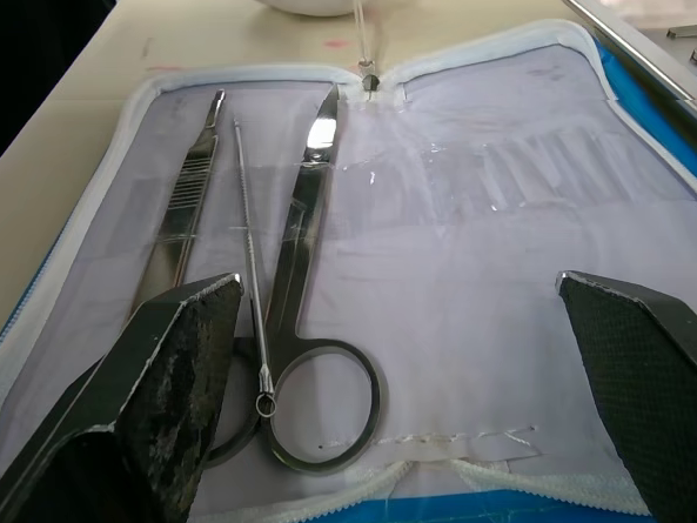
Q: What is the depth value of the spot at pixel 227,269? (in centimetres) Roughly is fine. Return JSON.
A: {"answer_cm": 12}
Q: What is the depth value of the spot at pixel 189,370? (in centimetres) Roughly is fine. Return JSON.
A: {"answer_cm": 7}
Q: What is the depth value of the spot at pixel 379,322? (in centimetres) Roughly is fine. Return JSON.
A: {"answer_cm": 10}
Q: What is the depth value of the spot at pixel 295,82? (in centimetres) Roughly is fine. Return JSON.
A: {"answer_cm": 17}
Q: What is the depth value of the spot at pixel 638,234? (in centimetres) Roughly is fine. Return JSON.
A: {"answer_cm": 11}
